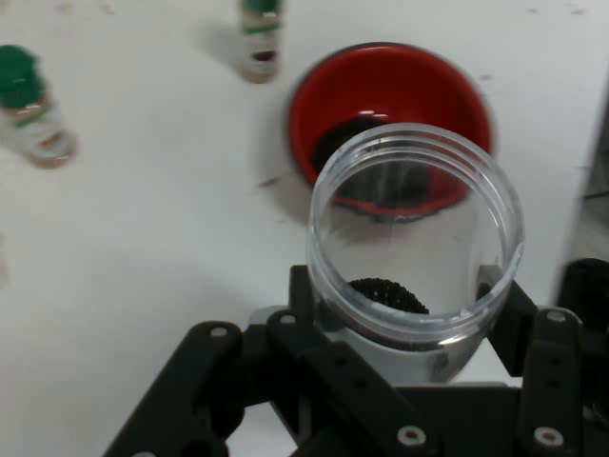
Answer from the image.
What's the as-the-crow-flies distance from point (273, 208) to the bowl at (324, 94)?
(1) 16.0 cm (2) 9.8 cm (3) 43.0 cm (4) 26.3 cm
(2) 9.8 cm
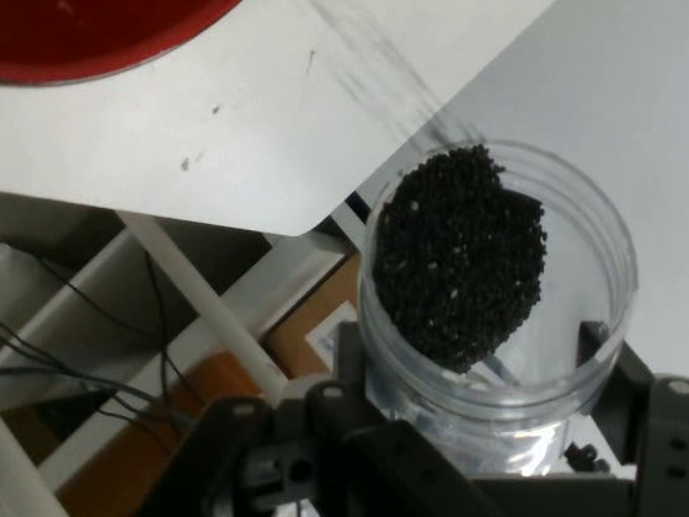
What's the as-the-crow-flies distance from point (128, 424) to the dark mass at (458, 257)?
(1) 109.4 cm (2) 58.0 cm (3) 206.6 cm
(1) 109.4 cm
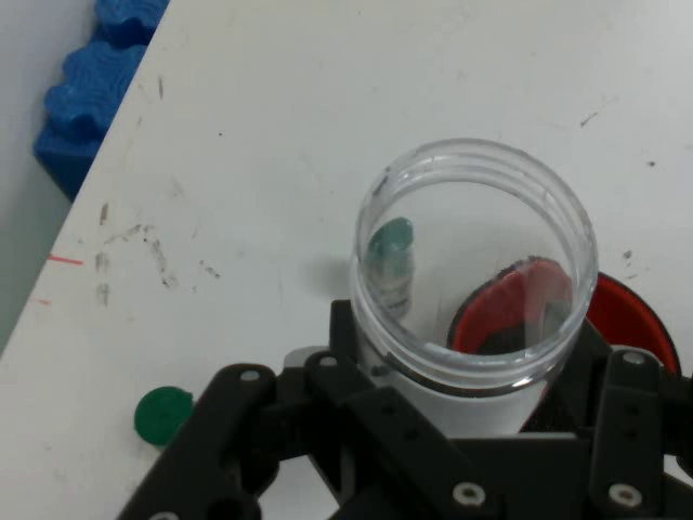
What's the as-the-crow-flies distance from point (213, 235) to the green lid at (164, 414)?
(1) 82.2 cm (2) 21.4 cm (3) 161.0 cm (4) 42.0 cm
(2) 21.4 cm
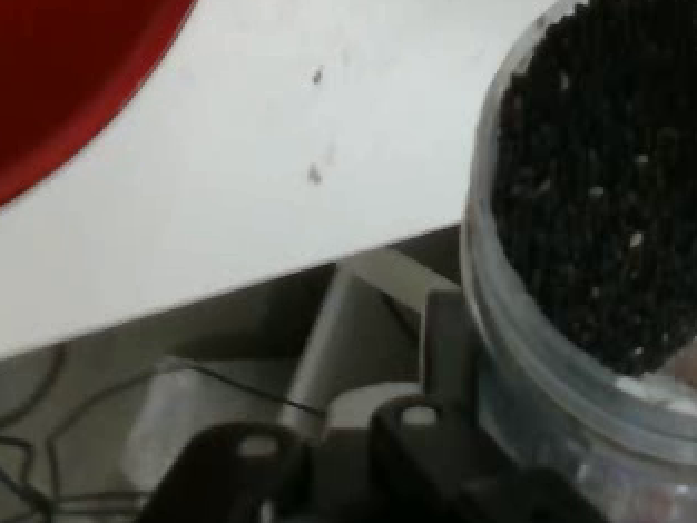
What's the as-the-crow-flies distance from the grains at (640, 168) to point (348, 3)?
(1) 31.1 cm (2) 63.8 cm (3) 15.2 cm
(1) 31.1 cm
